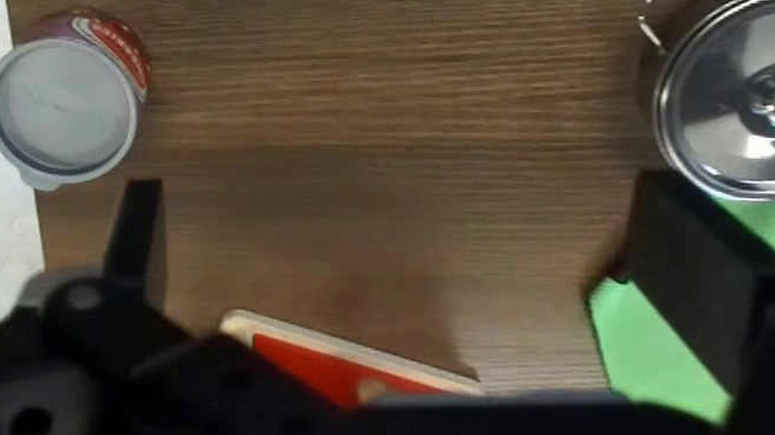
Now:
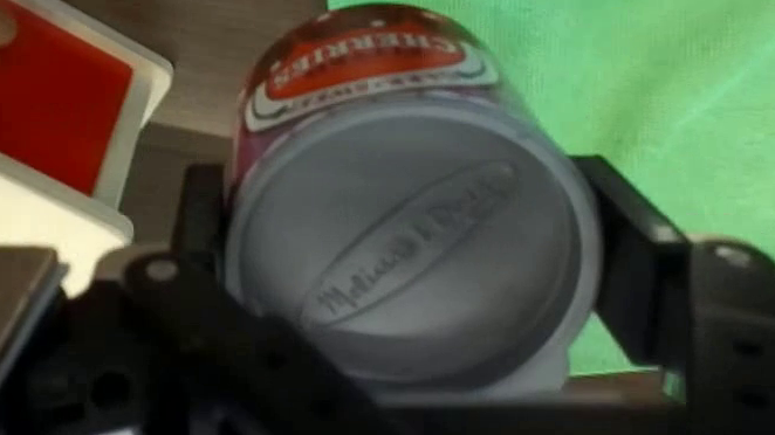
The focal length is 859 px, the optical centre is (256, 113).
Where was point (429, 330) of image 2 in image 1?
out of view
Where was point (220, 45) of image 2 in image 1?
[502, 356]
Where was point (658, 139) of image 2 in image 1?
out of view
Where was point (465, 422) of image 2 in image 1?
on the gripper
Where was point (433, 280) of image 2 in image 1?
out of view
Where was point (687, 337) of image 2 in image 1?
on the gripper
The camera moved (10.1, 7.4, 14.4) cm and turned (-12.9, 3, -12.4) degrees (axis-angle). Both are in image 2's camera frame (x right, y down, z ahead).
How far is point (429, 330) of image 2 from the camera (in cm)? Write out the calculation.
Same point in image 1: out of view, so can't triangulate
Estimated depth ≈ 15.3 cm
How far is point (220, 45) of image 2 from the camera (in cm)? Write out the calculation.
Same point in image 1: (502, 356)
Lens distortion: small
With the camera's turn undone = (502, 356) rotated by (12.9, -3, 12.4) degrees = (411, 196)
Disparity in x = 411 - 220 = 191 px
Pixels from centre = 411 - 256 = 155 px
Depth = (focal length × move right - pixels from centre × move ahead) / disparity = (859 × 10.1 - 155 × 14.4) / 191 = (8675.9 - 2232) / 191 = 6443.9 / 191 = 33.7 cm
